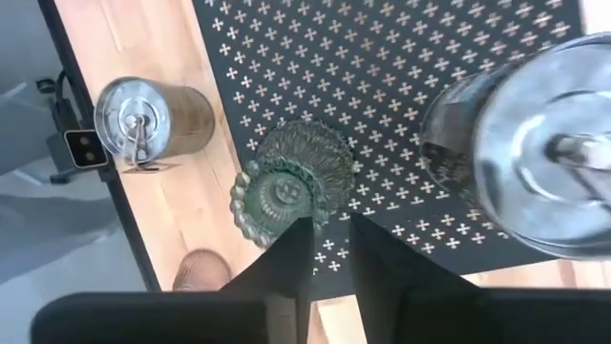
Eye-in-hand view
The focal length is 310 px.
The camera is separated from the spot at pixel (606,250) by 109 millimeters.
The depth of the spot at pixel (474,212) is 196 millimeters.
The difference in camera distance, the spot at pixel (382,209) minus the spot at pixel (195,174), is -162 millimeters.
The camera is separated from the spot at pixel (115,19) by 351 millimeters.
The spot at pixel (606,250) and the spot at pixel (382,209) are 110 millimeters apart.
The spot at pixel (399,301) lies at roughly 63 millimeters from the camera.
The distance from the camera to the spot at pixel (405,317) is 61 millimeters.
